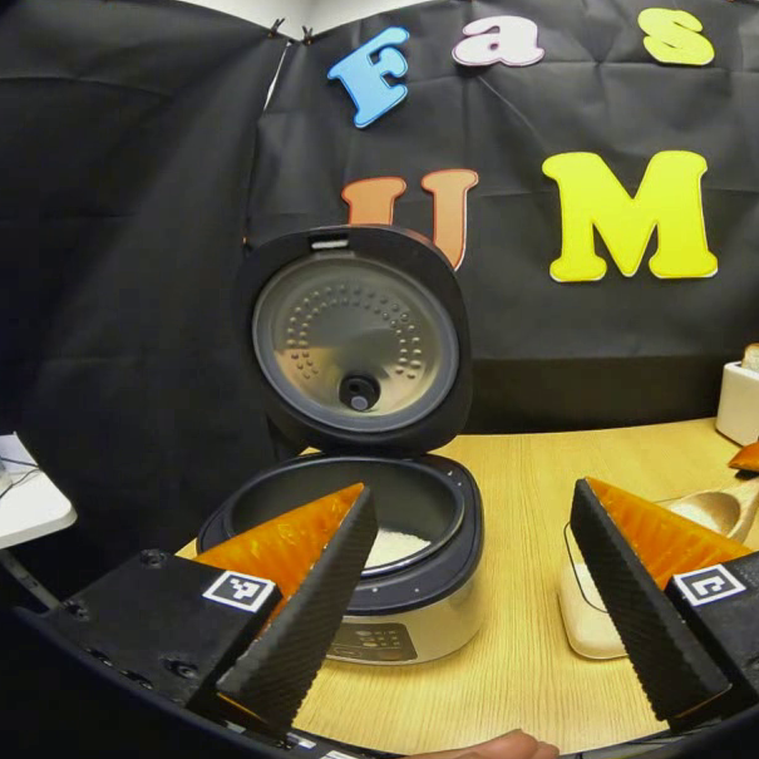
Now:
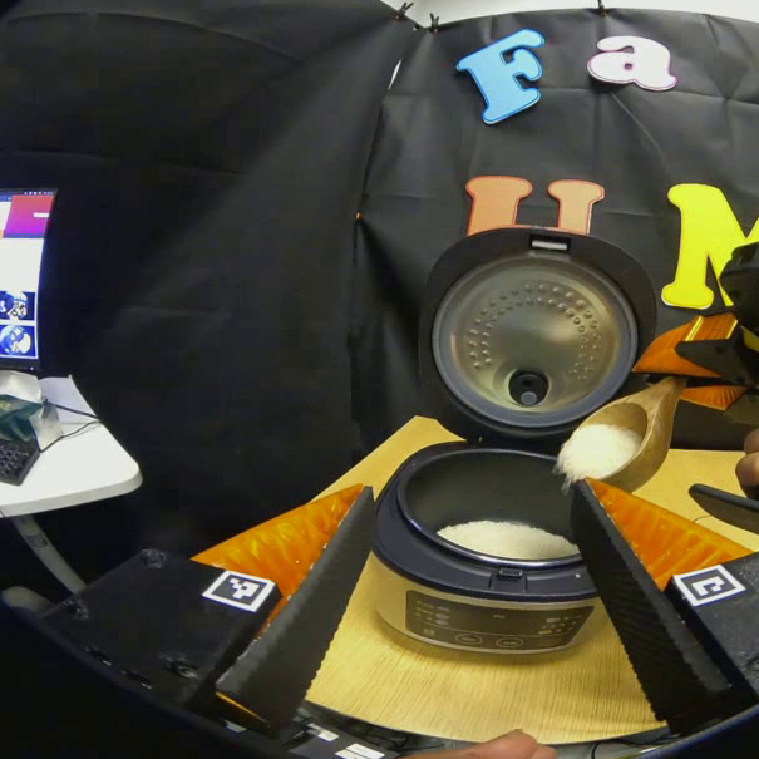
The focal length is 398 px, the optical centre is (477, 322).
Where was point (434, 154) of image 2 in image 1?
[311, 167]
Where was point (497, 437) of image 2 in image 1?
[346, 445]
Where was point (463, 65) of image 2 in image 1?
[333, 73]
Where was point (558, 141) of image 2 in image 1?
[429, 133]
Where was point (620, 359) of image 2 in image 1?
[444, 349]
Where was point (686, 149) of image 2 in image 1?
[558, 119]
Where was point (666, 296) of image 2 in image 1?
[553, 273]
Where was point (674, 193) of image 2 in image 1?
[548, 166]
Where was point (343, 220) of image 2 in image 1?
[230, 246]
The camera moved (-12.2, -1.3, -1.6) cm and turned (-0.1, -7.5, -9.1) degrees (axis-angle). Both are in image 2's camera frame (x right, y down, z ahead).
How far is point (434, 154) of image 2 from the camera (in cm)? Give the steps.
In image 1: (311, 167)
Lens distortion: too large to triangulate
Depth by eye ≈ 92.3 cm
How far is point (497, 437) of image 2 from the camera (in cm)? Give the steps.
In image 1: (346, 445)
Lens distortion: too large to triangulate
Depth by eye ≈ 39.1 cm
